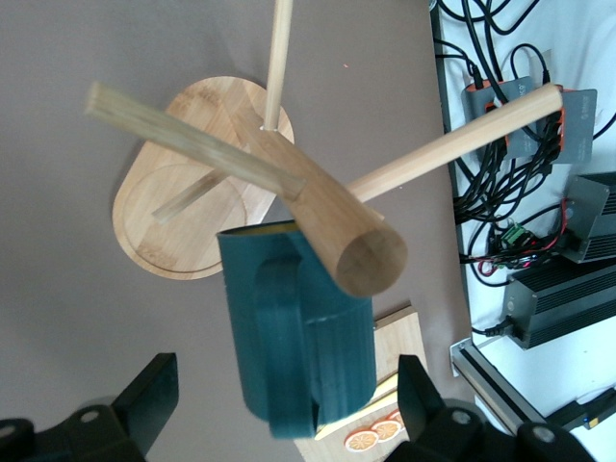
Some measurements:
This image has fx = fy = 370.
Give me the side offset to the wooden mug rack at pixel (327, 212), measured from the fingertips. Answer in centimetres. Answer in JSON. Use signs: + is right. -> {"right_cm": 1.6}
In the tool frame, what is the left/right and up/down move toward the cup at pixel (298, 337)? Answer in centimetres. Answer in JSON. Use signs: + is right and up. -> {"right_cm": 0.6, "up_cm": 2.3}
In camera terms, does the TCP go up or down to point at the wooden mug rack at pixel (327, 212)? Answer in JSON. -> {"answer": "up"}
